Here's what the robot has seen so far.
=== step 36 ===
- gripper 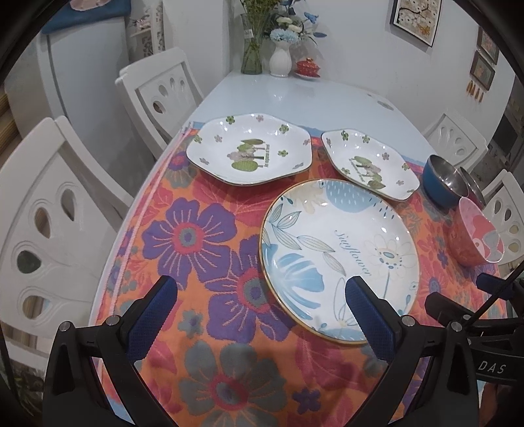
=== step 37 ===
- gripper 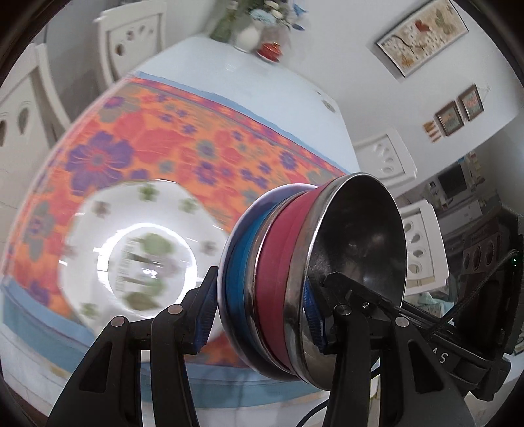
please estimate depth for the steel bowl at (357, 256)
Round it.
6 in.

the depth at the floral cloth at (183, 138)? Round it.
12 in.

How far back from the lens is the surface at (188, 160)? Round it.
12 in.

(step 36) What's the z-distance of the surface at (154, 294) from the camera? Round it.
3 in.

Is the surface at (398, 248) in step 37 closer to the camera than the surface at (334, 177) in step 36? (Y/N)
Y.

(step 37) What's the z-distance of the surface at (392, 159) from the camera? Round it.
31 in.

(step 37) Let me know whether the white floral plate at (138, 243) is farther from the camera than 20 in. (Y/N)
N.

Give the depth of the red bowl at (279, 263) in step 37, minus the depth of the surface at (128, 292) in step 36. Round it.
-3 in.

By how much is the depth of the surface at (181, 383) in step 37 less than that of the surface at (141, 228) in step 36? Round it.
7 in.

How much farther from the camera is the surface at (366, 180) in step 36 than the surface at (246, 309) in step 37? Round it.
8 in.

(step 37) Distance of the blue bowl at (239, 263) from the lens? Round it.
4 in.

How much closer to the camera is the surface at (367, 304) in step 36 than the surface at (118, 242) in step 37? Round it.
4 in.

